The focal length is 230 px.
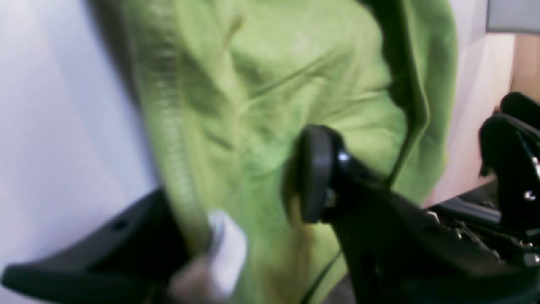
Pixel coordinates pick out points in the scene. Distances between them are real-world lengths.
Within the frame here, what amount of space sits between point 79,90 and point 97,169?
2.7 centimetres

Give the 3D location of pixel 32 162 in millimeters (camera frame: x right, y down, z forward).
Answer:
(-75, 3, 69)

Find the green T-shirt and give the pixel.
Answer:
(295, 84)

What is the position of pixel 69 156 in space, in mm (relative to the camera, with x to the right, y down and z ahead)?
(-68, 1, 75)

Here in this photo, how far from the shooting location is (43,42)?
0.065 metres

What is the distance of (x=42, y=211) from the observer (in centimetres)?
7.3

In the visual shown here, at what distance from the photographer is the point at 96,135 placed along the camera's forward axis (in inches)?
3.05

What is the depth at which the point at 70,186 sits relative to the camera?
0.250 feet

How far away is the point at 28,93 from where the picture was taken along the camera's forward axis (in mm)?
65

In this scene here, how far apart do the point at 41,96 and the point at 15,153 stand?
0.019m

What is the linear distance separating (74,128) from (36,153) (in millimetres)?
12

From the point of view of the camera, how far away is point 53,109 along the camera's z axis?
7.0 centimetres

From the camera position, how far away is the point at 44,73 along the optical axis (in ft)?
0.218

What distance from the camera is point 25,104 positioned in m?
0.066
